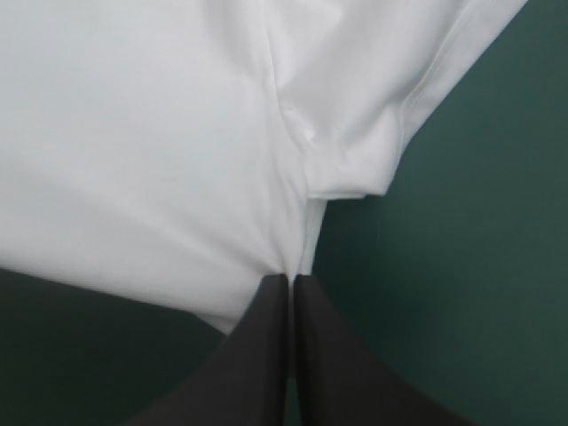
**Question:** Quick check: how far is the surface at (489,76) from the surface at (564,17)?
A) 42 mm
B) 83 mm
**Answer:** A

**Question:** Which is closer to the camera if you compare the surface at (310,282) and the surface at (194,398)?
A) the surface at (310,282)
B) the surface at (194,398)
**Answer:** B

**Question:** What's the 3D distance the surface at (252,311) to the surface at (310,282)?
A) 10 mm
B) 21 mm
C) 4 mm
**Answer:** B

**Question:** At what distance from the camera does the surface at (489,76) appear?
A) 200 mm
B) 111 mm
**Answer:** A

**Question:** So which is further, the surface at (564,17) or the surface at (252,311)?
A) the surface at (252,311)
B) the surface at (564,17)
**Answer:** B

